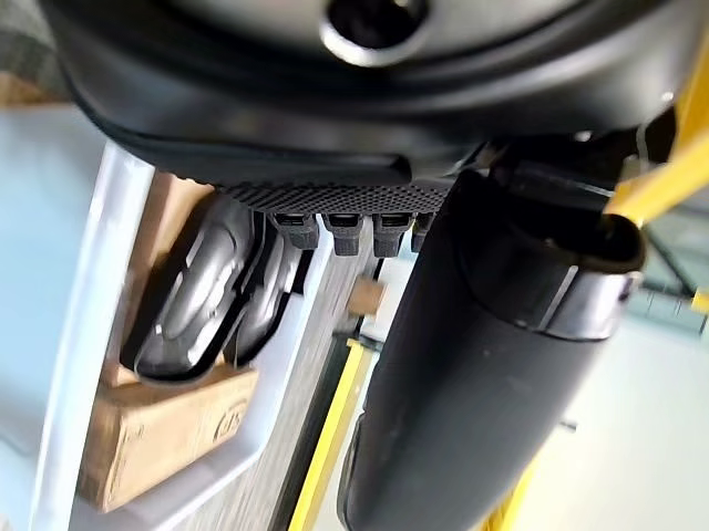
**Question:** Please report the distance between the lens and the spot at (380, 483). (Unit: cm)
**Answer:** It's about 7.5 cm away.

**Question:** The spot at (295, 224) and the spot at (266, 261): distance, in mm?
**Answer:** Roughly 352 mm.

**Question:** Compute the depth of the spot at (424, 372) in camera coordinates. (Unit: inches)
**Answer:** It's 2.4 in away.

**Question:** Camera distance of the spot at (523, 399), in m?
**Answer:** Its depth is about 0.058 m.

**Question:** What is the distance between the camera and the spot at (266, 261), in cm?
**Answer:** Roughly 46.0 cm.

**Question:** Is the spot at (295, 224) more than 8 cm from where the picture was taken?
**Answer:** yes

